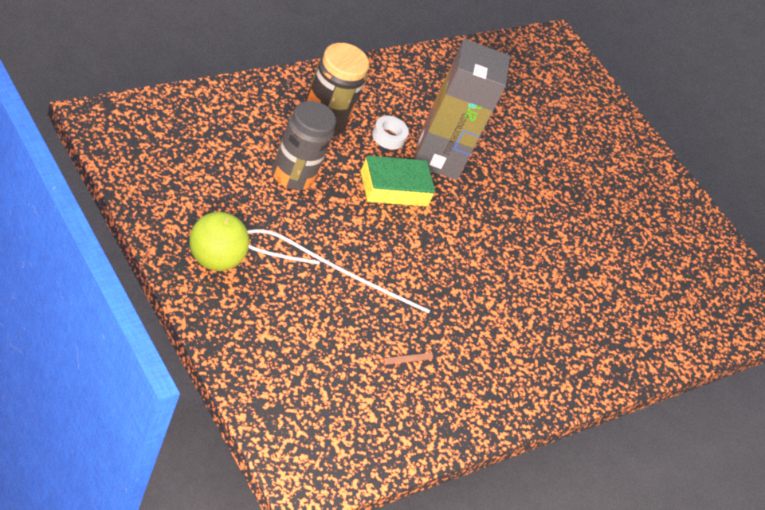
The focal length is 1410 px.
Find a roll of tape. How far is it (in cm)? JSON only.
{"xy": [393, 127], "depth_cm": 213.7}
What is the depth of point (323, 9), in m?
3.28
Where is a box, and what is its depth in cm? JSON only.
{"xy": [462, 108], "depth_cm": 201.6}
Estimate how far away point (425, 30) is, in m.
3.35
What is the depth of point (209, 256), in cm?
181.1
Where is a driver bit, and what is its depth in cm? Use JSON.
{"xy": [407, 358], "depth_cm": 185.2}
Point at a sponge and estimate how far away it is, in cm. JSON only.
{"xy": [397, 181], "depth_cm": 202.5}
